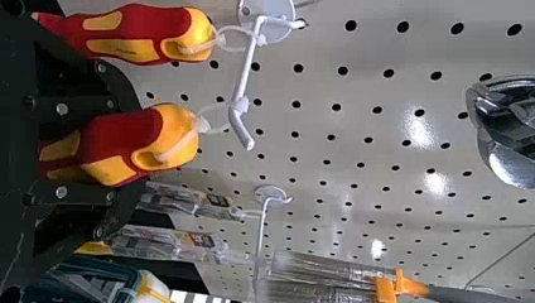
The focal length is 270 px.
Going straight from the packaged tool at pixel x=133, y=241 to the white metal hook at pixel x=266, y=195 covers 0.13 m.
